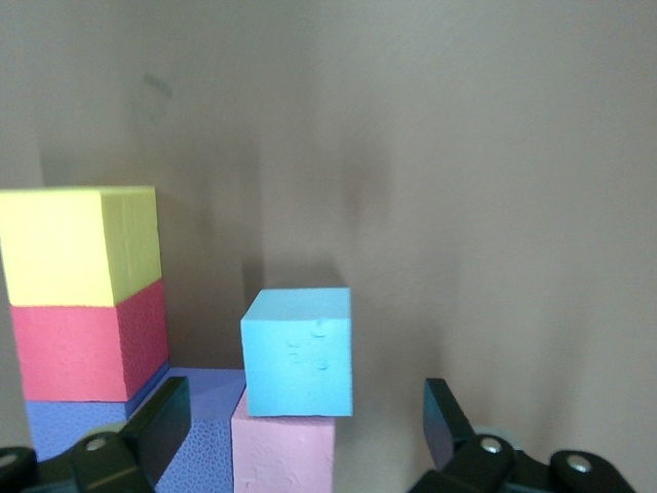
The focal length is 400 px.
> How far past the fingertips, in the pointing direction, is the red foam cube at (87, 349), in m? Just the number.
0.053
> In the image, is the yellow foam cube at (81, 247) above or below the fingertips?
above
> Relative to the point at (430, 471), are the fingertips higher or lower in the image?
higher
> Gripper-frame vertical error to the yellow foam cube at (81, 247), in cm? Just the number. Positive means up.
6.0
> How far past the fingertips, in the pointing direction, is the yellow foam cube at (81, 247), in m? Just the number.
0.047
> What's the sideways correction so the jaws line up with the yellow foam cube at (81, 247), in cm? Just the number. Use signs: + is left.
12.1
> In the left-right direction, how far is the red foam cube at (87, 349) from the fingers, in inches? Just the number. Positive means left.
4.9
